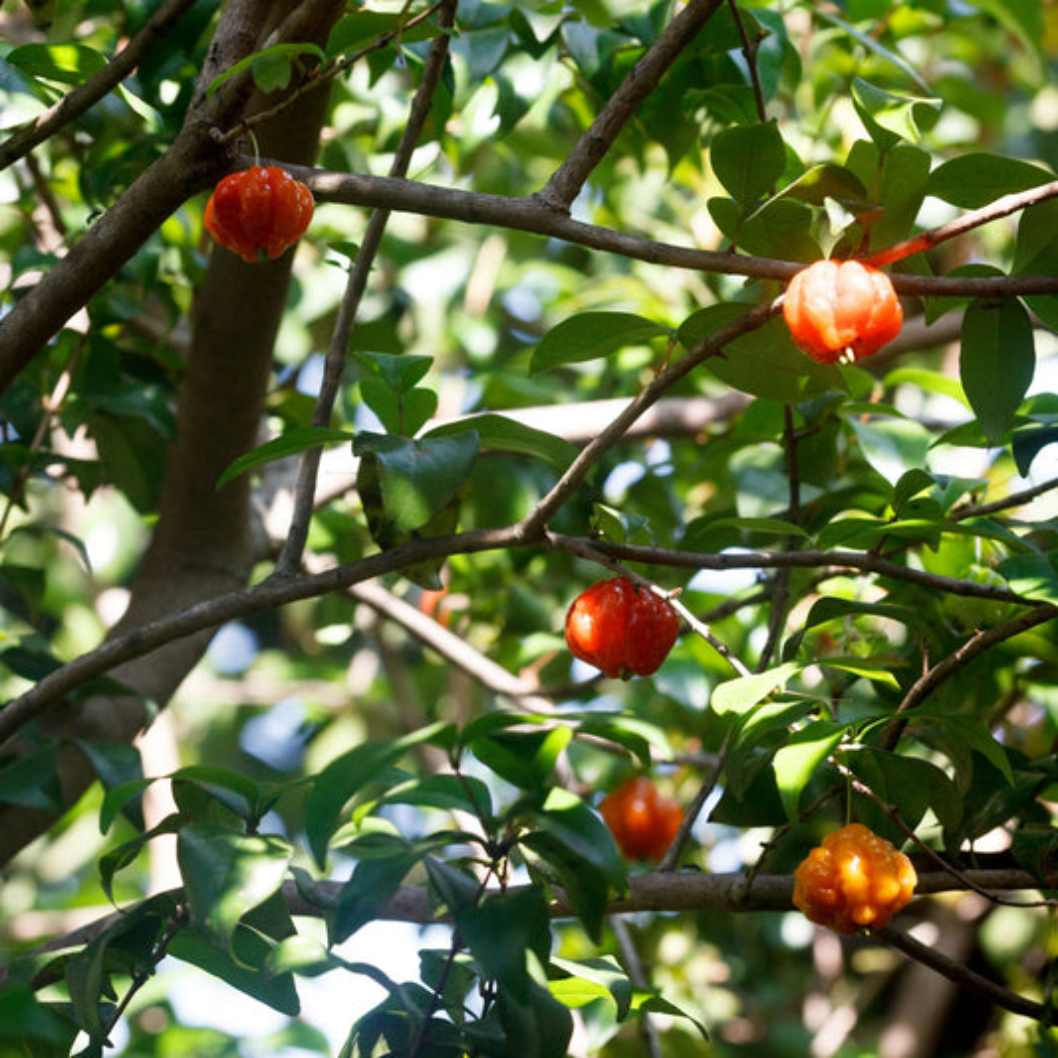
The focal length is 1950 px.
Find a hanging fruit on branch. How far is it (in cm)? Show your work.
Position in the image: (842, 310)
Opposite edges: (783, 308), (902, 312)
Apparent size = sqrt((902 - 783)^2 + (312 - 308)^2) = 119 px
Actual size ≈ 2.5 cm
Distance from the camera = focal length * actual size / apparent size = 1950 * 2.5 / 119 = 41.0 cm
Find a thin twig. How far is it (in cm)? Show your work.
Position in the image: (638, 409)
Opposite edges: (523, 523), (773, 304)
Apparent size = sqrt((773 - 523)^2 + (523 - 304)^2) = 332 px
Actual size ≈ 7.5 cm
Distance from the camera = focal length * actual size / apparent size = 1950 * 7.5 / 332 = 44.1 cm
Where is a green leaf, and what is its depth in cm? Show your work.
Position in the image: (761, 358)
Opposite edges: (683, 322), (838, 390)
Apparent size = sqrt((838 - 683)^2 + (390 - 322)^2) = 169 px
Actual size ≈ 4.0 cm
Distance from the camera = focal length * actual size / apparent size = 1950 * 4.0 / 169 = 46.2 cm
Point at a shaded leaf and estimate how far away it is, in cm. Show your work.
Position in the image: (997, 362)
Opposite edges: (995, 441), (999, 302)
Apparent size = sqrt((999 - 995)^2 + (441 - 302)^2) = 139 px
Actual size ≈ 3.3 cm
Distance from the camera = focal length * actual size / apparent size = 1950 * 3.3 / 139 = 46.3 cm
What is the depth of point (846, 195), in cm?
42.8
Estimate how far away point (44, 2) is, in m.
0.518
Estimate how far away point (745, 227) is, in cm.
44.1
